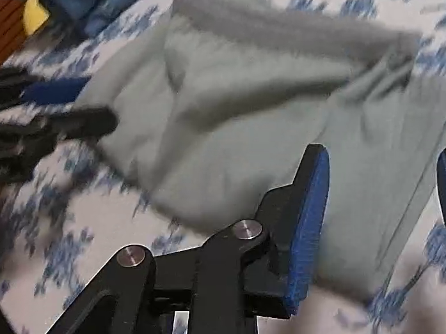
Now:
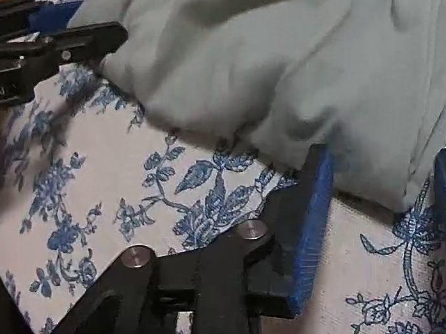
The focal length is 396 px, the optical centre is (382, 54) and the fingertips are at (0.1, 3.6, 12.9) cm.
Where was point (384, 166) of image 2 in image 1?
[354, 264]
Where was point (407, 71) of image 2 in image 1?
[374, 181]
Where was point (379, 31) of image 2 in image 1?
[351, 145]
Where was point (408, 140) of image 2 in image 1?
[374, 242]
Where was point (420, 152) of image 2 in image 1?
[384, 252]
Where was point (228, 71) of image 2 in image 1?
[222, 175]
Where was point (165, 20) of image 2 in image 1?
[163, 122]
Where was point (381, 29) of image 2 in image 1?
[352, 142]
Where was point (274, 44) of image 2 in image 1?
[261, 154]
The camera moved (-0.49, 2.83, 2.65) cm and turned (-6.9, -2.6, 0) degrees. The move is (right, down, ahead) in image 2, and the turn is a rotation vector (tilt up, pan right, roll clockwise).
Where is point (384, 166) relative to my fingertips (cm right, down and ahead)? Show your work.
Same point in image 1: (354, 264)
Lens distortion: too large to triangulate
Depth by eye ≈ 11.6 cm
Right of the camera = (x - centre x) · depth / focal length = (384 - 382) · 11.6 / 396 = 0.1 cm
Down from the camera = (y - centre y) · depth / focal length = (166 - 54) · 11.6 / 396 = 3.3 cm
From the fingertips = (right, down, depth) - fingertips = (0.1, 3.3, 11.6) - (0.1, 3.6, 12.9) = (0.0, -0.3, -1.3) cm
Is that point where the fingertips would close? yes
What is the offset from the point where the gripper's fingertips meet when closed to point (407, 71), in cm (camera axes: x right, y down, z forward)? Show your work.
Same point in image 1: (374, 181)
Lens distortion: too large to triangulate
Depth by eye ≈ 14.0 cm
Right of the camera = (x - centre x) · depth / focal length = (407 - 382) · 14.0 / 396 = 0.9 cm
Down from the camera = (y - centre y) · depth / focal length = (71 - 54) · 14.0 / 396 = 0.6 cm
From the fingertips = (right, down, depth) - fingertips = (0.9, 0.6, 14.0) - (0.1, 3.6, 12.9) = (0.8, -3.0, 1.1) cm
Is that point where the fingertips would close? no
